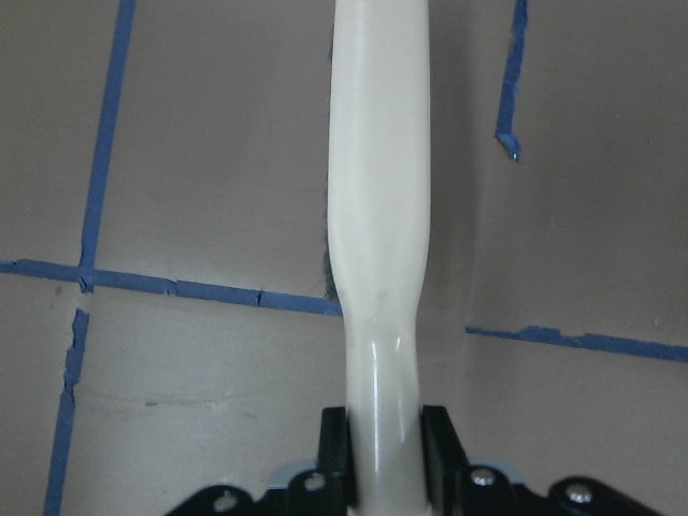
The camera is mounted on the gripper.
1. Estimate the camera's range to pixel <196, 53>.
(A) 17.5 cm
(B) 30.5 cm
(B) 30.5 cm
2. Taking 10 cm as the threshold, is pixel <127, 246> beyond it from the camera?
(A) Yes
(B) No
(A) Yes
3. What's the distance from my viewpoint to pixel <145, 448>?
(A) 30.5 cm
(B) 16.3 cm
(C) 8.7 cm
(A) 30.5 cm
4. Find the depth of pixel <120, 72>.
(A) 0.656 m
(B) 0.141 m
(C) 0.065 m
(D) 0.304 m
(D) 0.304 m
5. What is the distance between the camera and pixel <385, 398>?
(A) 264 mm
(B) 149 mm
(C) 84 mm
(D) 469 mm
(B) 149 mm
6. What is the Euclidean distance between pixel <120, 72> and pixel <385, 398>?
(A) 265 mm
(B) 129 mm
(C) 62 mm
(A) 265 mm
